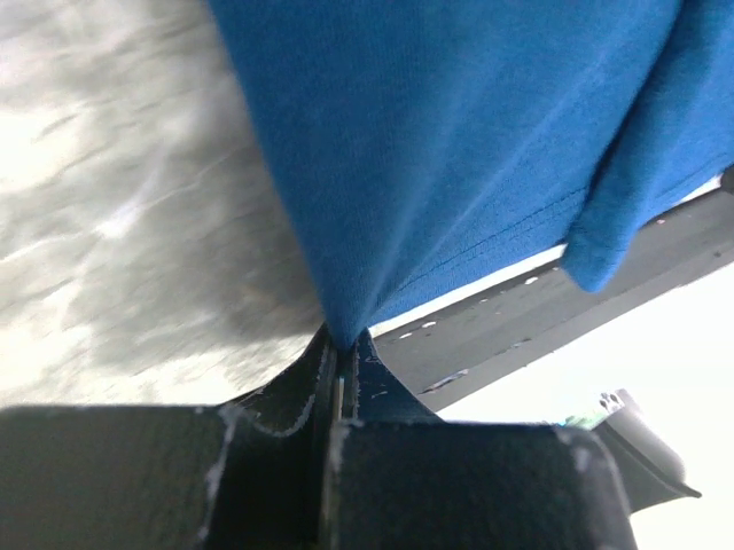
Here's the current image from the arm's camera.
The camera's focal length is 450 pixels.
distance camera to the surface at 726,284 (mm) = 419
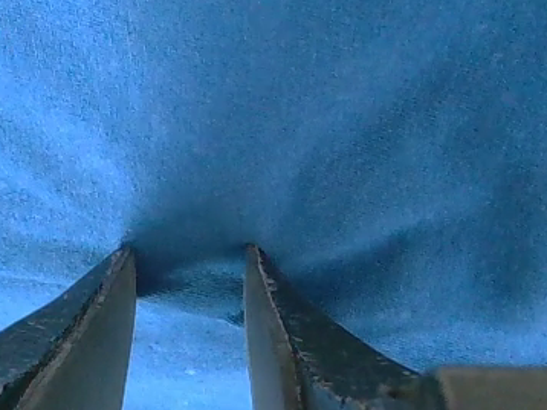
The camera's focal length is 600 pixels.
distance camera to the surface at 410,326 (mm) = 157
